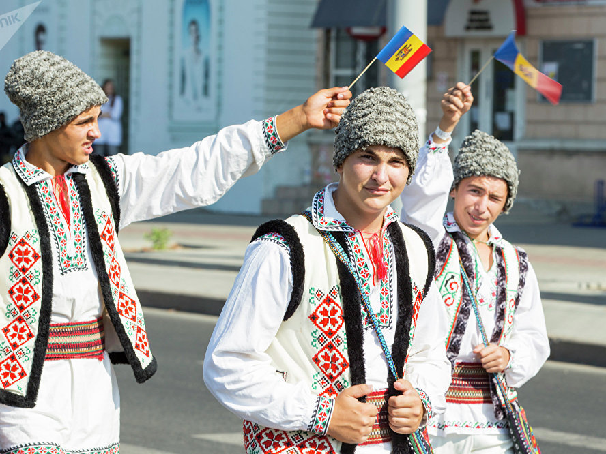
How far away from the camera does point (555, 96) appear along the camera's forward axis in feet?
23.9

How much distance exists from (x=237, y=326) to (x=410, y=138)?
2.25 feet

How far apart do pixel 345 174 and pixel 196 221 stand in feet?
99.5

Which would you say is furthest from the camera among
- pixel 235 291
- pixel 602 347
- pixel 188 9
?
pixel 188 9

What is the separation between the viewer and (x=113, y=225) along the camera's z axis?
6052 millimetres

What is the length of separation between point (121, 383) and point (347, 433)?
8.78 metres

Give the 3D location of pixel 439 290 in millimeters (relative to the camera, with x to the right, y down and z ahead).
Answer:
(486, 227, 6508)

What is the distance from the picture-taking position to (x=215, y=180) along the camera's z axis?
623 centimetres

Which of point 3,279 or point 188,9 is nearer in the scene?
point 3,279

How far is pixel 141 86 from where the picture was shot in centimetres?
4122

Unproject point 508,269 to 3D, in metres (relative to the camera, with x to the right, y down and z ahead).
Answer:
(0.75, 0.16, 6.71)

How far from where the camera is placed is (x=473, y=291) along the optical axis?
6528 mm

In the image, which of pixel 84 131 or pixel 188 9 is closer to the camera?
pixel 84 131

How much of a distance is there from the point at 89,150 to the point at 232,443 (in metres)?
4.82

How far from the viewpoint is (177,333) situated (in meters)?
16.9

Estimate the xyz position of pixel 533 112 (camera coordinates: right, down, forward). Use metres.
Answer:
(4.31, -2.14, 34.33)

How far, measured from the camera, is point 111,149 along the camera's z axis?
37.0 m

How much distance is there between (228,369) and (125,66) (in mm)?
40056

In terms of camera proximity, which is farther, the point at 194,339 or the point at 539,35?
the point at 539,35

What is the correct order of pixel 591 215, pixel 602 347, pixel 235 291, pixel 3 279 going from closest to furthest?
pixel 235 291
pixel 3 279
pixel 602 347
pixel 591 215

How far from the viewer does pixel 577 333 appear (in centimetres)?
1555

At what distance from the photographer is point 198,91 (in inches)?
1544

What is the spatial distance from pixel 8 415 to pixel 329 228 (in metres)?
1.41
